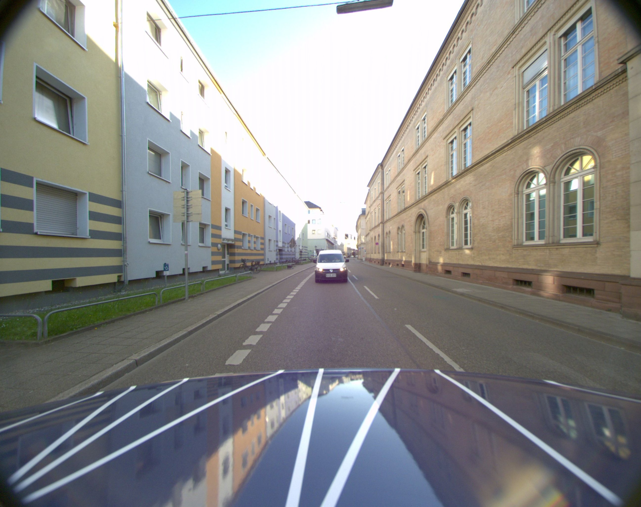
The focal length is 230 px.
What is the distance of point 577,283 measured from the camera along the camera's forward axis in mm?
6412

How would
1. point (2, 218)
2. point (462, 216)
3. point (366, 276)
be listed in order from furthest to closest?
point (366, 276), point (462, 216), point (2, 218)

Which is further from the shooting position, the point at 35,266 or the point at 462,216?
the point at 462,216

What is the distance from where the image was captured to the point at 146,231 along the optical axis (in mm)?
8833

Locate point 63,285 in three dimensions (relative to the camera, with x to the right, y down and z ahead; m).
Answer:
(-6.98, 0.78, 6.08)

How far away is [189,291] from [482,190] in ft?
45.2

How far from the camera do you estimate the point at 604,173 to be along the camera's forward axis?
5834 millimetres

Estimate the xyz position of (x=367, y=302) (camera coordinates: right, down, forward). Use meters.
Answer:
(1.55, 1.58, 7.63)

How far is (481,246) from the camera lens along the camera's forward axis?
35.0ft

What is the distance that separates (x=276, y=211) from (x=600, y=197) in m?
26.2

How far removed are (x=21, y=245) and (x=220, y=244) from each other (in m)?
9.43

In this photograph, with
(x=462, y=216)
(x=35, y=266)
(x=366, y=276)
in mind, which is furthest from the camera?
(x=366, y=276)

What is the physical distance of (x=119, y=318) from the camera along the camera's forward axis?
533 cm

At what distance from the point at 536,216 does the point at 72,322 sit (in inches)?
536

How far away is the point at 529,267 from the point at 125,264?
14.3 metres

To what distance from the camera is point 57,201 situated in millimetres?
6184

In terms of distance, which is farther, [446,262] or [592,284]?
[446,262]

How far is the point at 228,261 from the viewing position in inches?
658

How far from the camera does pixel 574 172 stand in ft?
22.3

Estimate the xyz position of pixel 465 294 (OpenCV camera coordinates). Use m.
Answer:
(5.76, 1.56, 9.03)

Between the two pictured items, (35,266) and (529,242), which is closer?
(35,266)

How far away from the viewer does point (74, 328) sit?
4.50 metres

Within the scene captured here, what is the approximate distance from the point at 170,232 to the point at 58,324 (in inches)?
246
